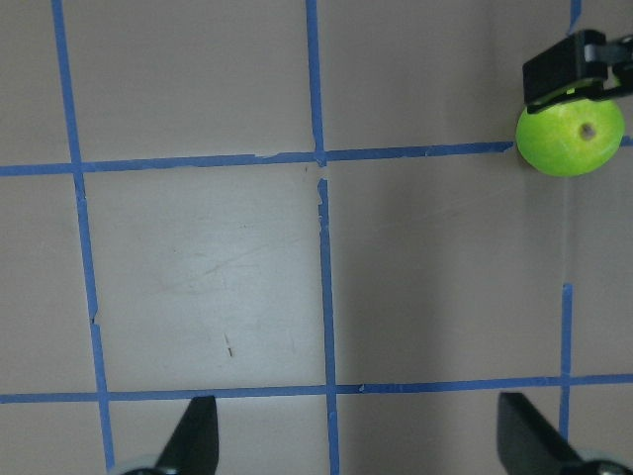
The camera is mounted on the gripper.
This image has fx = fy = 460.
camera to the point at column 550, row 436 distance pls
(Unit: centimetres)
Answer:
The depth is 11.6 centimetres.
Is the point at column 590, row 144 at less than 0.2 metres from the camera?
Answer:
No.
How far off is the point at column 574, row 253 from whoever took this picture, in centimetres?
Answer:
The camera is 45.0 centimetres from the point at column 574, row 253.
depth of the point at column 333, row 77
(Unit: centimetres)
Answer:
I'd estimate 43.2 centimetres.
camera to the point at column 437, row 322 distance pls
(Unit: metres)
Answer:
Close to 0.463 metres.
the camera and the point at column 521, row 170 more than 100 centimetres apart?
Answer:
No.
